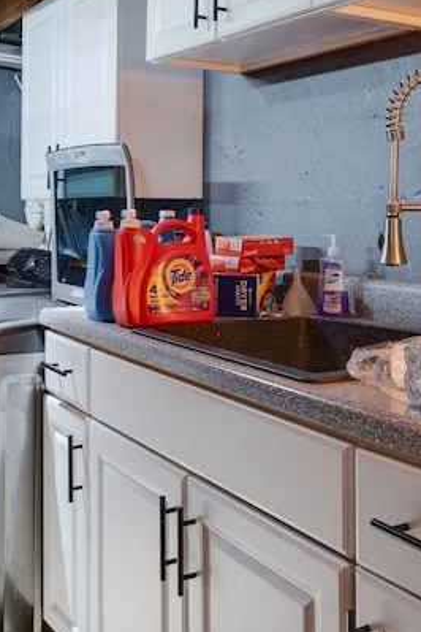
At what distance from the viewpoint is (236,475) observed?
144cm

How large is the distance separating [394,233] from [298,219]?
784 millimetres

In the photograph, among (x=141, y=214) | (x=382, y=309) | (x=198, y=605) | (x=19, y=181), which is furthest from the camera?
(x=19, y=181)

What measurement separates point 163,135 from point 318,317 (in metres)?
1.00

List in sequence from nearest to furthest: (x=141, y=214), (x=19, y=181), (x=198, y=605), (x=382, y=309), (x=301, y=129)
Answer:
(x=198, y=605)
(x=382, y=309)
(x=301, y=129)
(x=141, y=214)
(x=19, y=181)

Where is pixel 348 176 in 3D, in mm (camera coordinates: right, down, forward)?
(363, -369, 2182)

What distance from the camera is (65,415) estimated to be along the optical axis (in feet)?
6.82

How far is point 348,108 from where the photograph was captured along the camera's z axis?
2.17 metres

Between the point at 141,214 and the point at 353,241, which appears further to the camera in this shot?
the point at 141,214

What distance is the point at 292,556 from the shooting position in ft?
4.29

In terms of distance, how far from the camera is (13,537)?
221 centimetres

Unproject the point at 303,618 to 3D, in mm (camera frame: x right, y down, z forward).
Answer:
(137, 443, 1298)

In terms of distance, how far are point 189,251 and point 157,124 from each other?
93 centimetres

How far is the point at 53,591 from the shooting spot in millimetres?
2205

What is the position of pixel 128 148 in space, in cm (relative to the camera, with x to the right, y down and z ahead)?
(-26, -53, 261)

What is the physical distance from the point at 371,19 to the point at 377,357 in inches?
35.1

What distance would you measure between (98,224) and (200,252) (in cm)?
32

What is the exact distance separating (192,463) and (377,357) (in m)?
0.44

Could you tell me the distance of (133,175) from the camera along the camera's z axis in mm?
2434

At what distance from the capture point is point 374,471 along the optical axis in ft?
3.76

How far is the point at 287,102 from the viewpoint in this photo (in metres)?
2.39

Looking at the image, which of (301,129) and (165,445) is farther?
(301,129)

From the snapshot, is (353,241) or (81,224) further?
(81,224)
